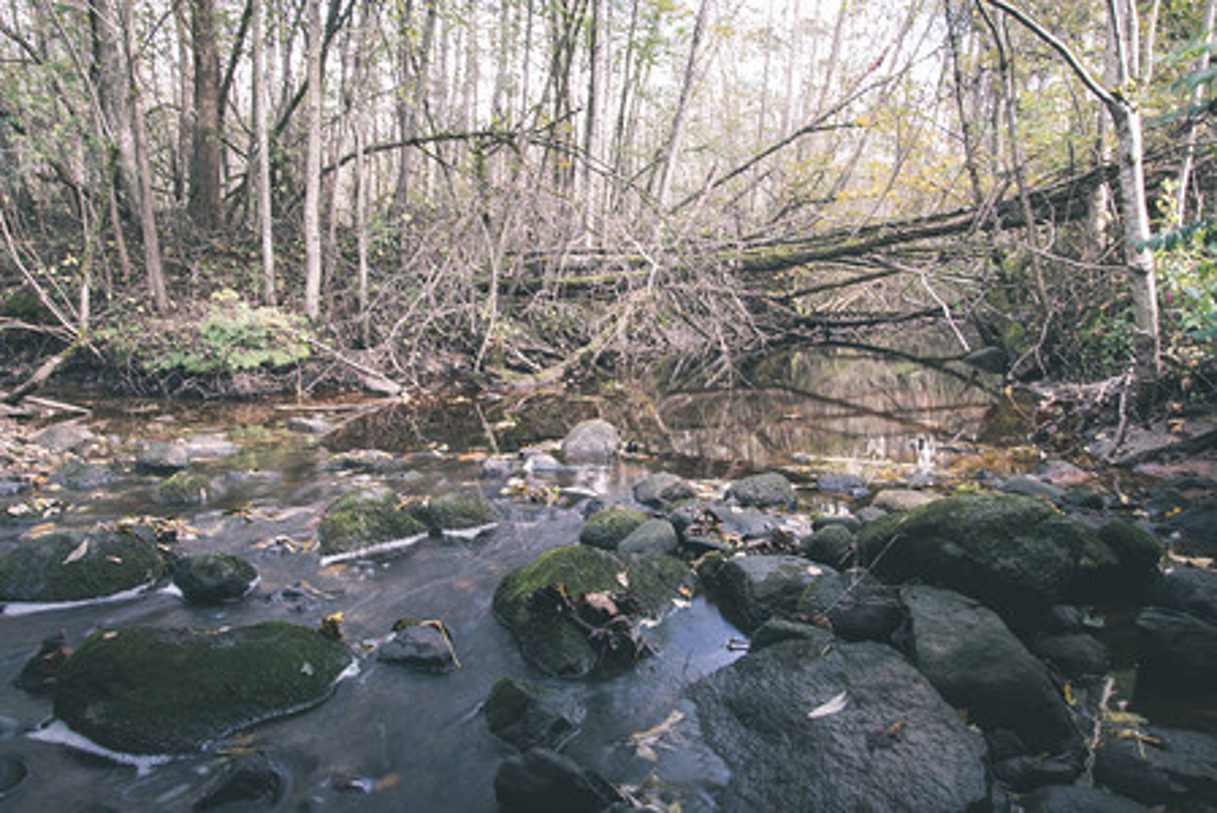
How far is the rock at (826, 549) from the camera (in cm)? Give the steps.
Opposite edges: (802, 545), (855, 545)
True size: about 32.3 cm
Apparent size = 855 - 802 = 53 px
Focal length: about 690 px
Depth = focal length * true size / apparent size = 690 * 32.3 / 53 = 420.5 cm
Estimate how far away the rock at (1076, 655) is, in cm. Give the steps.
Opposite edges: (1038, 656), (1107, 648)
True size: about 32.0 cm
Apparent size = sqrt((1107 - 1038)^2 + (656 - 648)^2) = 69 px
Depth = focal length * true size / apparent size = 690 * 32.0 / 69 = 320.0 cm
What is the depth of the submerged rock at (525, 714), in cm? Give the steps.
Opposite edges: (481, 704), (579, 729)
True size: about 40.2 cm
Apparent size = sqrt((579 - 481)^2 + (729 - 704)^2) = 101 px
Depth = focal length * true size / apparent size = 690 * 40.2 / 101 = 274.6 cm
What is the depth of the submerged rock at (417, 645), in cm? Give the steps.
Opposite edges: (376, 652), (456, 652)
True size: about 37.4 cm
Apparent size = 456 - 376 = 80 px
Depth = focal length * true size / apparent size = 690 * 37.4 / 80 = 322.6 cm
